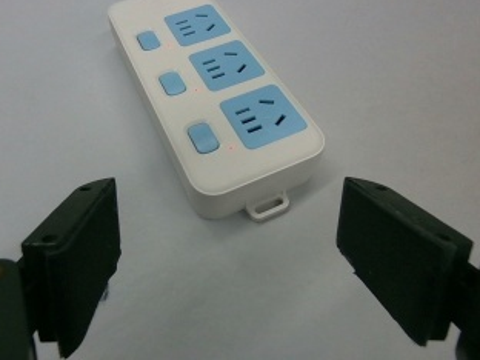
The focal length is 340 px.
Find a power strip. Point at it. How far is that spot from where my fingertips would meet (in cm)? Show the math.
Where the fingertips would meet: pixel (231, 197), depth ≈ 11.4 cm
Power strip: pixel (242, 136), depth ≈ 16.3 cm
Ahead = object depth - fingertip depth = 16.3 - 11.4 = 4.9 cm
Right of the fingertips ≈ 0.9 cm
Down from the fingertips ≈ -2.7 cm
Total distance = √(ahead² + right² + down²) = √(4.9² + 0.9² + (-2.7)²) = 5.7 cm
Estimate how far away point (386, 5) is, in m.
0.27
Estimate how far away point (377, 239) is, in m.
0.08
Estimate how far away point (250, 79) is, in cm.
18.3
